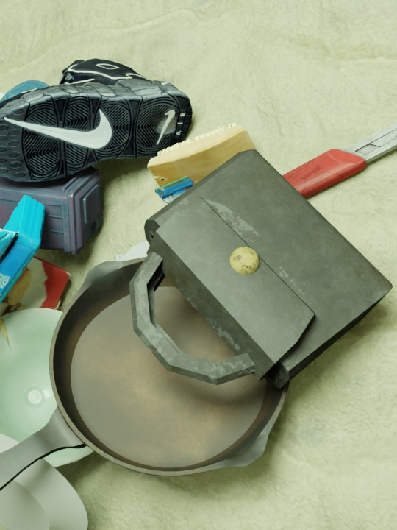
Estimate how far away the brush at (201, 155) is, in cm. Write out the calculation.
Opposite edges: (153, 177), (249, 135)
Actual size across the view ≈ 11.6 cm
Size in the image = √((249 - 153)² + (177 - 135)²) = 105 px
Focal length ≈ 670 px
Depth = focal length × actual size / size in the image = 670 × 11.6 / 105 = 74.0 cm
